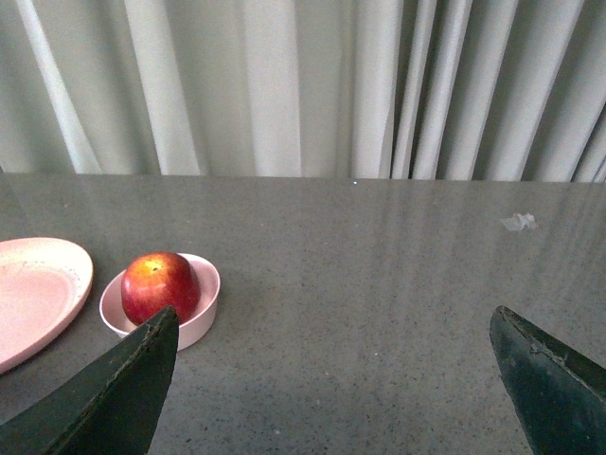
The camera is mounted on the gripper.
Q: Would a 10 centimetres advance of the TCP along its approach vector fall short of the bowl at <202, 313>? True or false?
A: True
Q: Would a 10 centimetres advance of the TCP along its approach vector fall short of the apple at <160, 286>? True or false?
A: True
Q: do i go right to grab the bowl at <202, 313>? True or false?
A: False
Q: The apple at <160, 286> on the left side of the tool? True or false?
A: True
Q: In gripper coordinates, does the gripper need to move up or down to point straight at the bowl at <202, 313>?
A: Down
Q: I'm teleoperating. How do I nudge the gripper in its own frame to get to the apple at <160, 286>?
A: 14.3 centimetres left; 15.1 centimetres down; 20.3 centimetres forward
